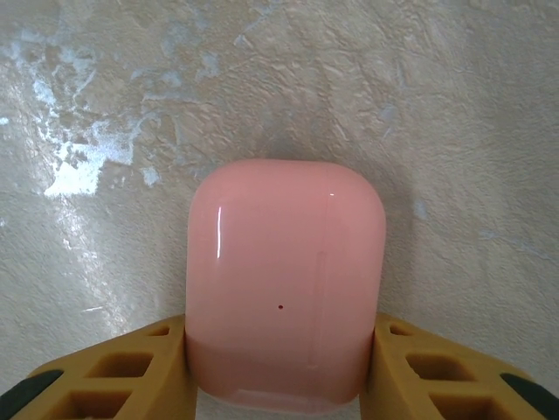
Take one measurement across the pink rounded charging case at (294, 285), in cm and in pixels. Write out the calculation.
Physical size ≈ 4.2 cm
Edge pixels: (187, 278), (377, 292)
Size in pixels = √((377 − 187)² + (292 − 278)²) = 191 px
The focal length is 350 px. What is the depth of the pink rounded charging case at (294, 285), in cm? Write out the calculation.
Distance = focal length × physical size / size in pixels = 350 × 4.2 / 191 = 7.7 cm
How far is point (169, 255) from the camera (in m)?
0.09
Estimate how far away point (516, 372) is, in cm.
6.3
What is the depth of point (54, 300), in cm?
9.5
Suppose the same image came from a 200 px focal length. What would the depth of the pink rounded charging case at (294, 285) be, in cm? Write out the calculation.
Distance = focal length × physical size / size in pixels = 200 × 4.2 / 191 = 4.4 cm
